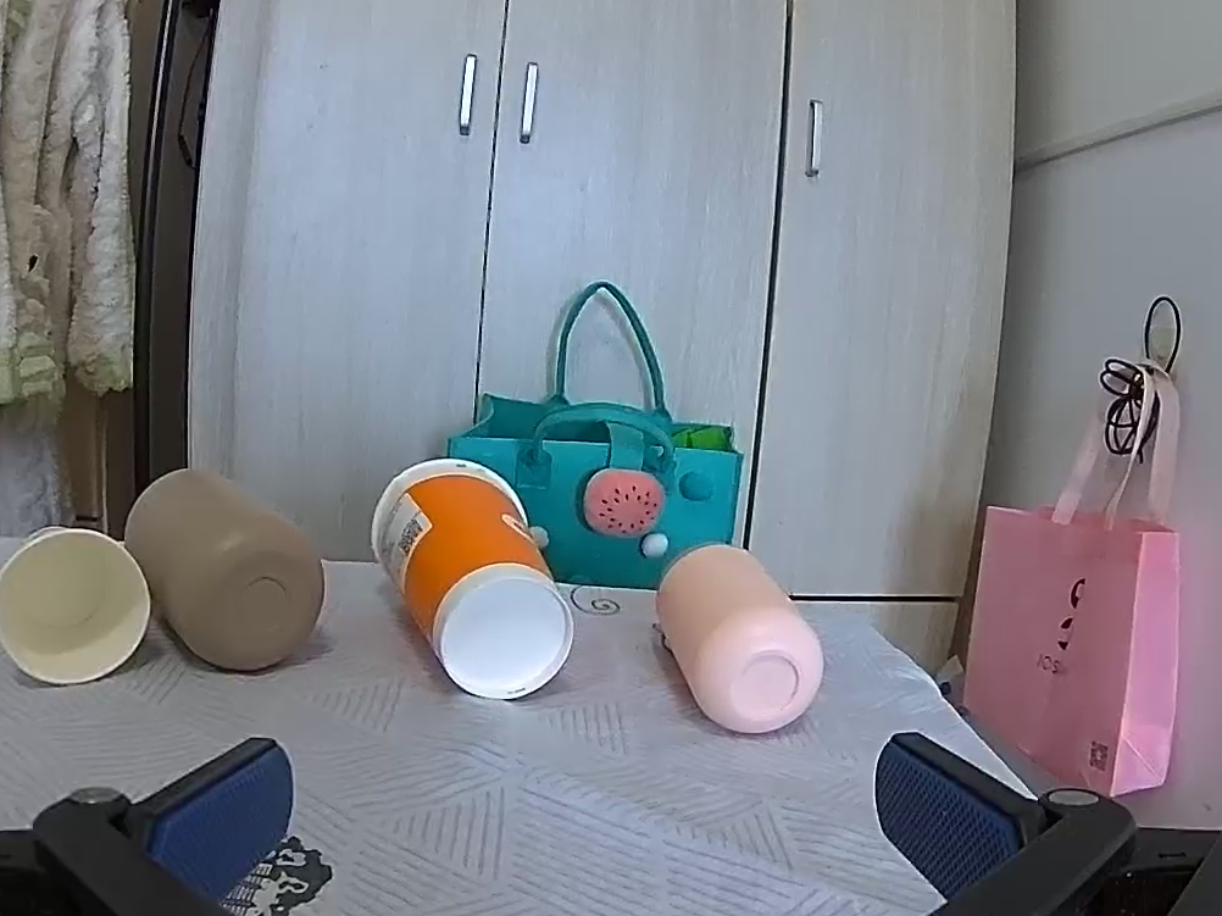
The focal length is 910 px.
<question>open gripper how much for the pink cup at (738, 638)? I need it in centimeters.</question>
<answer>about 5.7 cm</answer>
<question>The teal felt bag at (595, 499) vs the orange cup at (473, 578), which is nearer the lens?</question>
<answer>the orange cup</answer>
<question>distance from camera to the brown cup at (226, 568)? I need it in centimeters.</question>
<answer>about 36.8 cm</answer>
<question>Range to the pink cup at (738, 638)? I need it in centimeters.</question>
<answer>about 37.2 cm</answer>
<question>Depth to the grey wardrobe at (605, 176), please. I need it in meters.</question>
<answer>about 1.011 m</answer>
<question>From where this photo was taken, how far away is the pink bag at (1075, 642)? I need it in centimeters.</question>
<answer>about 84.4 cm</answer>
